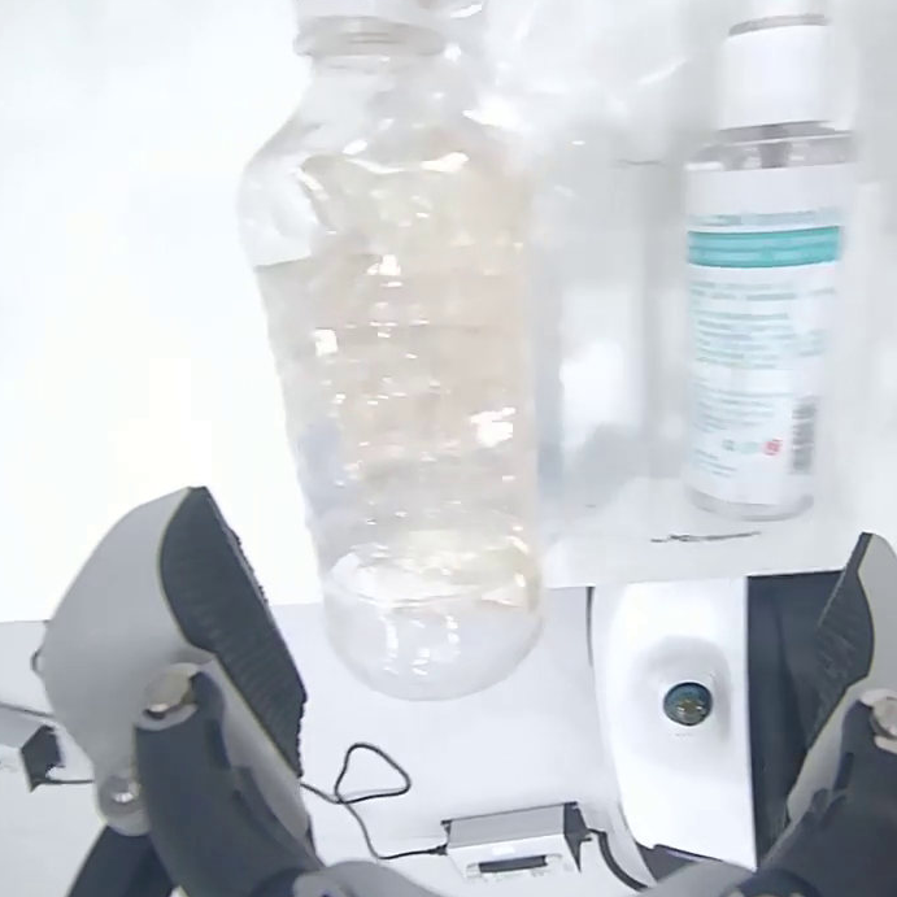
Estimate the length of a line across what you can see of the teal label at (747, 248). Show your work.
Real size ~ 3.4 cm
Edge pixels: (688, 250), (840, 245)
Size in pixels = sqrt((840 - 688)**2 + (250 - 245)**2) = 152 px
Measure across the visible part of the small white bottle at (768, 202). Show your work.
Real size ~ 3.6 cm
Edge pixels: (687, 201), (849, 203)
Size in pixels = sqrt((849 - 687)**2 + (203 - 201)**2) = 162 px
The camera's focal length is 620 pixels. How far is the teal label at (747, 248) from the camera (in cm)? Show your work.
Depth = focal length * real size / size in pixels = 620 * 3.4 / 152 = 13.9 cm
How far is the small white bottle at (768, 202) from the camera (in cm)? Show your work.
Depth = focal length * real size / size in pixels = 620 * 3.6 / 162 = 13.8 cm
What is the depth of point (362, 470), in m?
0.176
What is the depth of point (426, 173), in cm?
15.3
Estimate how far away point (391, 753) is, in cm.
114.0
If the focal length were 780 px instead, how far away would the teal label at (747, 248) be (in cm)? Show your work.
Depth = focal length * real size / size in pixels = 780 * 3.4 / 152 = 17.4 cm
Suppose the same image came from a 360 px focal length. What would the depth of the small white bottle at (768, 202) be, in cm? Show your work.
Depth = focal length * real size / size in pixels = 360 * 3.6 / 162 = 8.0 cm
